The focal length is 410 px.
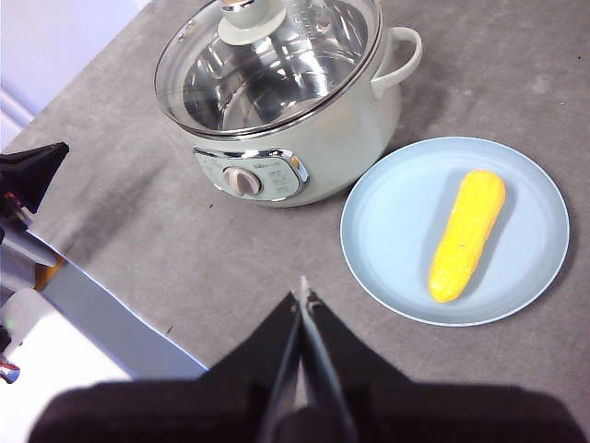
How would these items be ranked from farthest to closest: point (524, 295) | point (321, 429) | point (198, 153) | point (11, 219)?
1. point (11, 219)
2. point (198, 153)
3. point (524, 295)
4. point (321, 429)

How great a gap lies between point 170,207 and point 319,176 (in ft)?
0.756

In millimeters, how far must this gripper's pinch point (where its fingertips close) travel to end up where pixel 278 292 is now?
301

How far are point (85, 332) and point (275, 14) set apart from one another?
1.400ft

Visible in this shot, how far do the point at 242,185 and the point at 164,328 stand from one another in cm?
18.3

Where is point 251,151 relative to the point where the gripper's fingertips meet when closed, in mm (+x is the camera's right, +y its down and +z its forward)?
(-46, -88, 242)

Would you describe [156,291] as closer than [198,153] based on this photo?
No

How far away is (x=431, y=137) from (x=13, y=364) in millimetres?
567

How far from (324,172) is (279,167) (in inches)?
1.97

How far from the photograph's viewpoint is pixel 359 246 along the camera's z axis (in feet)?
1.371

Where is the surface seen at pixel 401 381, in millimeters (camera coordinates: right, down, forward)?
(19, 31, 80)

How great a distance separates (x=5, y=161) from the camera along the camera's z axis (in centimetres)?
44.5

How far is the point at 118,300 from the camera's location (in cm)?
49.2

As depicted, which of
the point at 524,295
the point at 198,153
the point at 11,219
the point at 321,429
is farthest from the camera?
the point at 11,219

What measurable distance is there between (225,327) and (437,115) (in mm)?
332

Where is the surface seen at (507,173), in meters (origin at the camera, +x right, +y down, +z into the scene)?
(0.199, -0.046, 0.405)

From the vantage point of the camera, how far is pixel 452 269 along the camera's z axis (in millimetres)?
351

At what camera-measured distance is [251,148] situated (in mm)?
374

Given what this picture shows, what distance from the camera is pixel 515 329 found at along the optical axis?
1.130 feet

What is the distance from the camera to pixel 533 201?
0.386 metres

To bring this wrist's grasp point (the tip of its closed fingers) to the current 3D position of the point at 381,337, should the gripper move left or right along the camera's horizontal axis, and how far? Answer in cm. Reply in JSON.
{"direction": "right", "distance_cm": 7.1}

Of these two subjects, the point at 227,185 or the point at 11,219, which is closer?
the point at 227,185

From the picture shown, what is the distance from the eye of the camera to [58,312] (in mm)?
533

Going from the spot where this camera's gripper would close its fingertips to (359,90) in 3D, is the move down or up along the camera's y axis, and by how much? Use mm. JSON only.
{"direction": "up", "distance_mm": 140}

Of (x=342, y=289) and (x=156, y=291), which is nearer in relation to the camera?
(x=342, y=289)

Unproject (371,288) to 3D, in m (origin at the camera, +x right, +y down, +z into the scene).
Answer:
(0.063, 0.063, 0.383)

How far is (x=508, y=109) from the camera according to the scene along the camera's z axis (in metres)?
0.453
